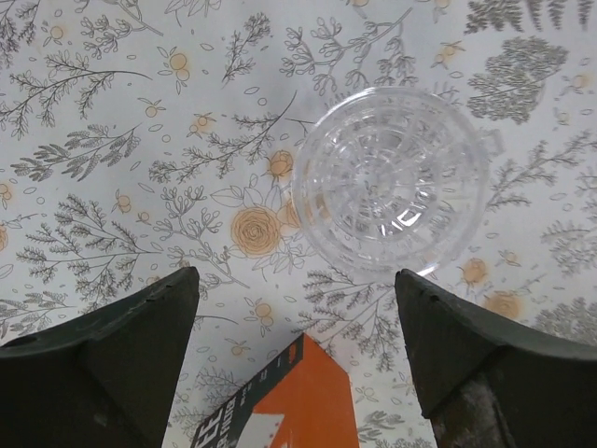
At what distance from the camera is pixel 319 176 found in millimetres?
278

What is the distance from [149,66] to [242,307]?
199 mm

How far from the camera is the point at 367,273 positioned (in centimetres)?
28.9

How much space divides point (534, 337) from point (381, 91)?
0.23 meters

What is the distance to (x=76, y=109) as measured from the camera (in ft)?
0.91

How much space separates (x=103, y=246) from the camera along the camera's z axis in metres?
0.29

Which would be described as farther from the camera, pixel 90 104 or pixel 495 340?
pixel 90 104

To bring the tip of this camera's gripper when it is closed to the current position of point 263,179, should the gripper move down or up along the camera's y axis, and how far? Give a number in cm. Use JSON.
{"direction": "up", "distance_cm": 5.6}

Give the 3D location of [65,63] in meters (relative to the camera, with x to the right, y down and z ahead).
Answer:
(-0.178, -0.124, 0.273)

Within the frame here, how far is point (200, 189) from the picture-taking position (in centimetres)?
28.4

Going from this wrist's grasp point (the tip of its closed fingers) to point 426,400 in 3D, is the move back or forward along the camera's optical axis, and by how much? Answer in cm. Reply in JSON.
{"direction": "back", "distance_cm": 3.9}

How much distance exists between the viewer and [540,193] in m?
0.27

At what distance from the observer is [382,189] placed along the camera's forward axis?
0.28 m

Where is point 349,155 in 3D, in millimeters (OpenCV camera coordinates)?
(37, -54, 275)

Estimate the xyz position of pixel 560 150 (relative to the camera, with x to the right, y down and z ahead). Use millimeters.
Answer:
(194, -57, 268)

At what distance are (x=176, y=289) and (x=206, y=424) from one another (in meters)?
0.24

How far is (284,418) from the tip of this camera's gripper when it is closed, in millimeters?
110

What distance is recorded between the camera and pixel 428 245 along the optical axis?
0.929 feet

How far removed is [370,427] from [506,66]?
0.31 m

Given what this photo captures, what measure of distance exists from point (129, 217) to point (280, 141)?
13.5 cm

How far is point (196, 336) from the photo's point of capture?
0.997ft

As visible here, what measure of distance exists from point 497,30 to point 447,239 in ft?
0.51

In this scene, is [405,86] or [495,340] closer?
[495,340]

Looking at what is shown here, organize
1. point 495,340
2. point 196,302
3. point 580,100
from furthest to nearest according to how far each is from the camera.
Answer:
1. point 580,100
2. point 196,302
3. point 495,340

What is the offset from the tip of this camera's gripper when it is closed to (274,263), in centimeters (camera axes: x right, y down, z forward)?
(-1.8, 1.0, 14.2)

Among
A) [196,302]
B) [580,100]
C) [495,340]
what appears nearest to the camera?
[495,340]

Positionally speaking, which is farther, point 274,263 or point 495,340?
point 274,263
